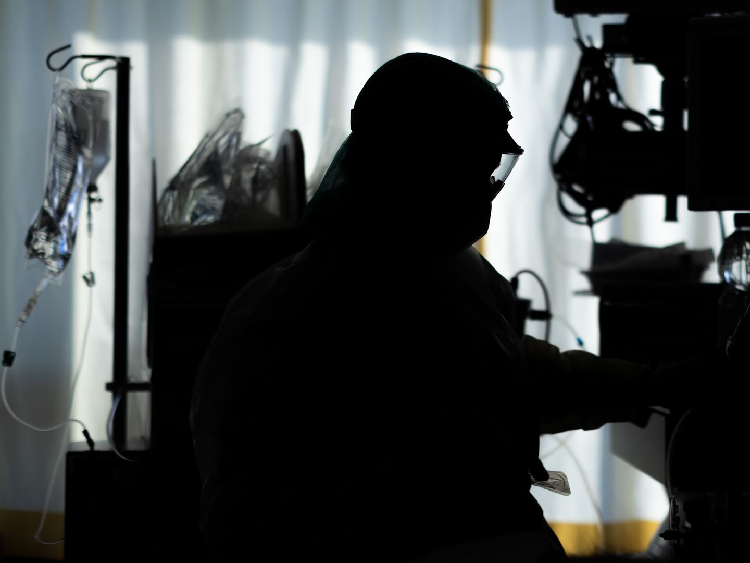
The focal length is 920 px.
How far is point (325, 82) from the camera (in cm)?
199.0
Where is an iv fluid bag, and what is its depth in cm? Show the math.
Pixel: (64, 174)
Opposite edges: (48, 270), (74, 86)
Apparent size = √((74 − 48)² + (270 − 86)²) = 186 px
True size ≈ 31.0 cm
Distance from the camera = focal length × true size / apparent size = 920 × 31.0 / 186 = 153.3 cm
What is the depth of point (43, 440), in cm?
197.5
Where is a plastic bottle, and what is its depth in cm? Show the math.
Pixel: (738, 272)
Opposite edges: (723, 345), (749, 213)
Apparent size = √((749 − 723)² + (345 − 213)²) = 135 px
True size ≈ 21.2 cm
Distance from the camera = focal length × true size / apparent size = 920 × 21.2 / 135 = 144.5 cm
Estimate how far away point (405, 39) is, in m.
2.01
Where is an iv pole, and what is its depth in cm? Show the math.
Pixel: (120, 243)
Opposite edges: (108, 57), (123, 448)
Apparent size = √((123 − 108)² + (448 − 57)²) = 391 px
True size ≈ 65.6 cm
Distance from the camera = focal length × true size / apparent size = 920 × 65.6 / 391 = 154.4 cm
